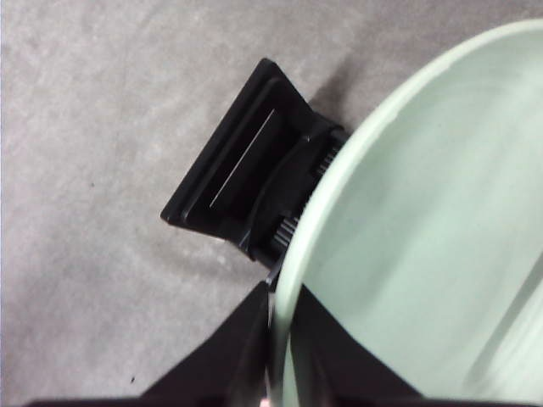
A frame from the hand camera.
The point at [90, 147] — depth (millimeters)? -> 377 mm.
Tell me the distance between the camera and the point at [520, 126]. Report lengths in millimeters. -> 161 mm.
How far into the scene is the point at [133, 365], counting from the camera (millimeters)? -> 312 mm.
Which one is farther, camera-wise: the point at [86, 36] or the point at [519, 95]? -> The point at [86, 36].
